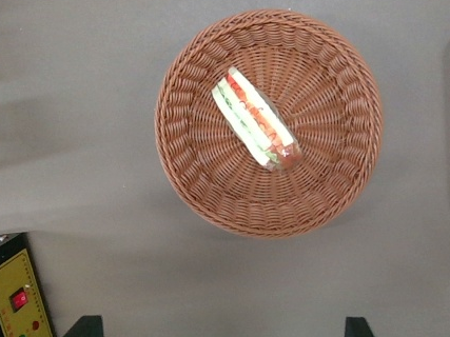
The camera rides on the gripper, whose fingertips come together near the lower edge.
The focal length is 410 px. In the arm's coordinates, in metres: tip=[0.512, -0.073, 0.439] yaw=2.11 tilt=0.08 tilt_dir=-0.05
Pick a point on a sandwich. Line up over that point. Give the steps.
Sandwich: at (255, 118)
Going straight down, the gripper lands at: (261, 157)
Offset right in the image ≈ -0.003 m
Offset up in the image ≈ 0.061 m
Image right, in the arm's axes = (cos(yaw), sin(yaw)) = (cos(2.11), sin(2.11)) = (-0.513, 0.858)
Image up, in the arm's axes = (-sin(yaw), cos(yaw)) = (-0.858, -0.513)
Move = offset right × image right + offset up × image up = -0.003 × (-0.513, 0.858) + 0.061 × (-0.858, -0.513) = (-0.051, -0.034) m
Goal = tip + move = (0.512, -0.073) + (-0.051, -0.034) = (0.461, -0.107) m
Distance to move = √((-0.051)² + (-0.034)²) = 0.061 m
Lined up before the move (within 0.02 m)? 0.061 ≥ 0.02, so no
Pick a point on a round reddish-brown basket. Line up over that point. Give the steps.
Round reddish-brown basket: at (193, 144)
Going straight down, the gripper lands at: (261, 157)
Offset right in the image ≈ -0.095 m
Offset up in the image ≈ 0.021 m
Image right, in the arm's axes = (cos(yaw), sin(yaw)) = (cos(2.11), sin(2.11)) = (-0.513, 0.858)
Image up, in the arm's axes = (-sin(yaw), cos(yaw)) = (-0.858, -0.513)
Move = offset right × image right + offset up × image up = -0.095 × (-0.513, 0.858) + 0.021 × (-0.858, -0.513) = (0.031, -0.092) m
Goal = tip + move = (0.512, -0.073) + (0.031, -0.092) = (0.543, -0.165) m
Distance to move = √(0.031² + (-0.092)²) = 0.097 m
Lined up before the move (within 0.02 m)? 0.097 ≥ 0.02, so no
